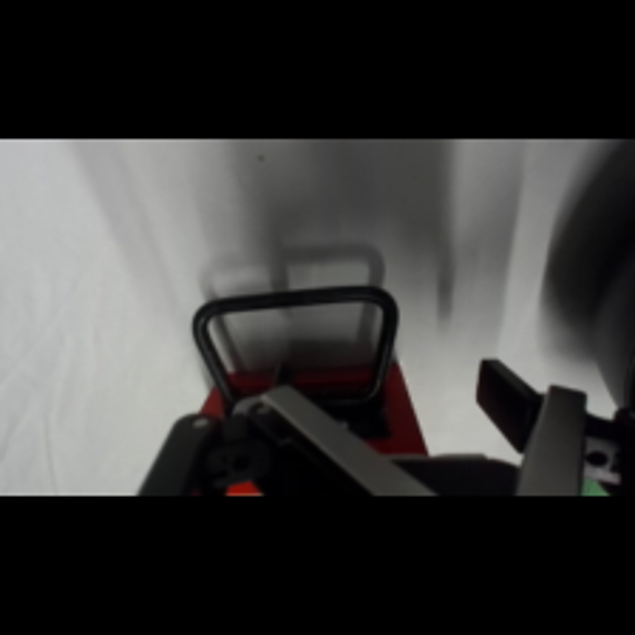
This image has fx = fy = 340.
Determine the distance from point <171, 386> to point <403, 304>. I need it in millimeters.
164 millimeters
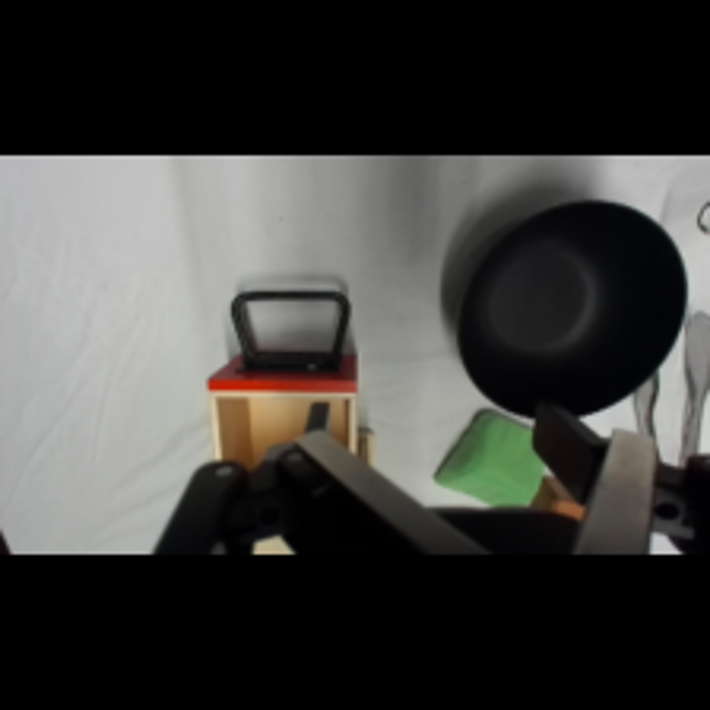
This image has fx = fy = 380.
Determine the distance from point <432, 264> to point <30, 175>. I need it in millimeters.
360 millimeters
